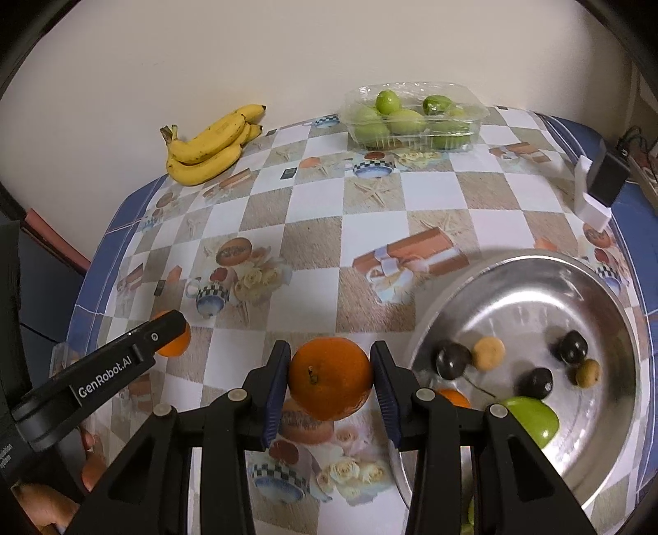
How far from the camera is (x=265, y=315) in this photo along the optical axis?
0.235 meters

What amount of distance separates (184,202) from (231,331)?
0.293m

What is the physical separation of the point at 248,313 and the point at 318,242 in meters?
0.100

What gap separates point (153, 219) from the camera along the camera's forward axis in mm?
404

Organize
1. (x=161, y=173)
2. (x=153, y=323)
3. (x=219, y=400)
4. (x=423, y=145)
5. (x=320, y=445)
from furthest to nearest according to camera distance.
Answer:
1. (x=161, y=173)
2. (x=423, y=145)
3. (x=320, y=445)
4. (x=153, y=323)
5. (x=219, y=400)

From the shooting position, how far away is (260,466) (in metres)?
0.166

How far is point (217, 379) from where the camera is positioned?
21.8 cm

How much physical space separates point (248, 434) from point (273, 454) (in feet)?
0.469

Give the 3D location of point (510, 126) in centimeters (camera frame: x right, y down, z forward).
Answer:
(28.6, -24.5, 26.0)

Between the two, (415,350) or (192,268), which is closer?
(415,350)

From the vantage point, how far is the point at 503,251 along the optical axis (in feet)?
0.627

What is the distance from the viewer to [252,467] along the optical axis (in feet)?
0.550

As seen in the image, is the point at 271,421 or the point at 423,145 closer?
the point at 271,421

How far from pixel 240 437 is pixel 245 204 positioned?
30.8 cm

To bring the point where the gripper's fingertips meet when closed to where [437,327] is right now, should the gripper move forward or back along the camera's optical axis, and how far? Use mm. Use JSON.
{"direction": "forward", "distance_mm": 31}

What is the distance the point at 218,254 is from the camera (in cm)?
29.3

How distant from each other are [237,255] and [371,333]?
0.180m

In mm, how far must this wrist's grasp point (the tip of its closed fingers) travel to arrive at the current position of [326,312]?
89

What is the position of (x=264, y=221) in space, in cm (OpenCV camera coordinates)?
(-7.6, -7.4, 29.1)

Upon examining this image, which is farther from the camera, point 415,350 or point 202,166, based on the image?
point 202,166

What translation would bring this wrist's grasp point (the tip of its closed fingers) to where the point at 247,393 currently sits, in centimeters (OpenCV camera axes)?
(-2.9, 0.2, -5.0)

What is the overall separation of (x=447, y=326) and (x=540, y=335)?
92 mm

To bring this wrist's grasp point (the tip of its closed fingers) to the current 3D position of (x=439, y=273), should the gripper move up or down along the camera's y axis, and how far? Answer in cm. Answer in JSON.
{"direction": "up", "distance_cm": 4.5}

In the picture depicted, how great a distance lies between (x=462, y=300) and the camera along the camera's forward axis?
6.48 inches

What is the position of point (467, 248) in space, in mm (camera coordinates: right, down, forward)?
(128, -32, 204)

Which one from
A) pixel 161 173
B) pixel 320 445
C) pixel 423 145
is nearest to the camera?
pixel 320 445

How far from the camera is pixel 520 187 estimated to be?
0.214 m
